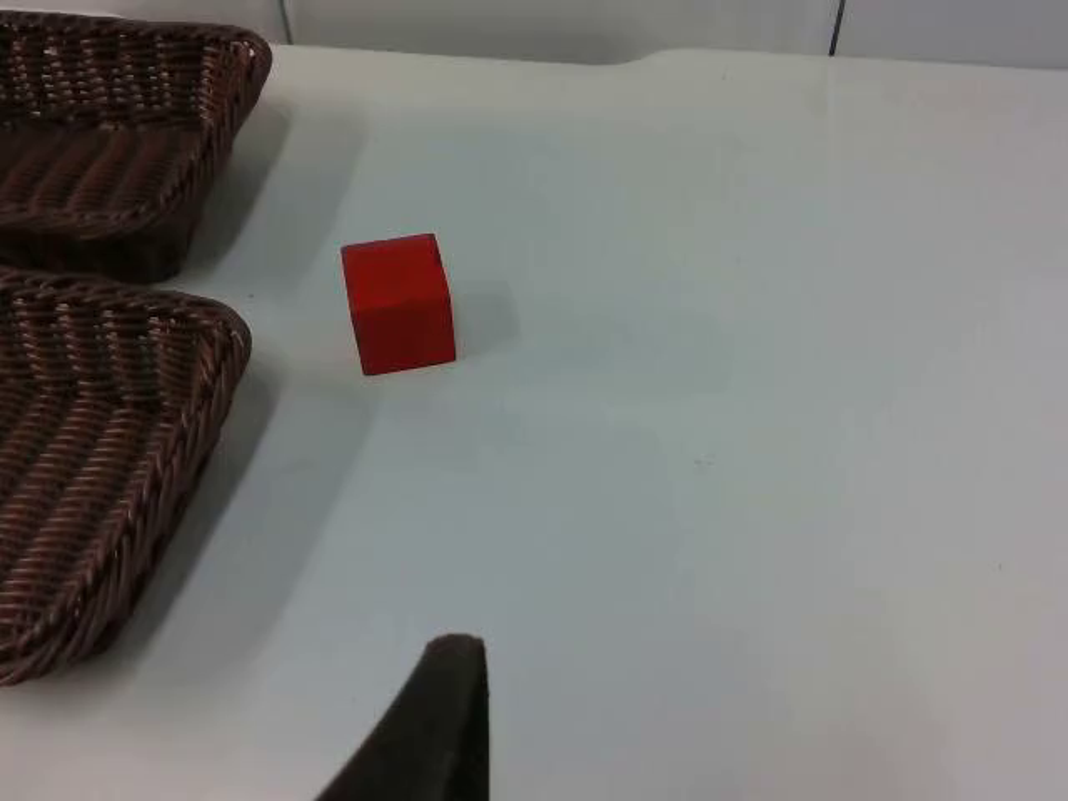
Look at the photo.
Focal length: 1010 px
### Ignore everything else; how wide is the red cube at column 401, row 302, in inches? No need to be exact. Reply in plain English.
The breadth of the red cube at column 401, row 302 is about 2 in.

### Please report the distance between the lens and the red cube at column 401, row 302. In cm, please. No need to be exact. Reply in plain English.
From the viewpoint of this photo, the red cube at column 401, row 302 is 50 cm away.

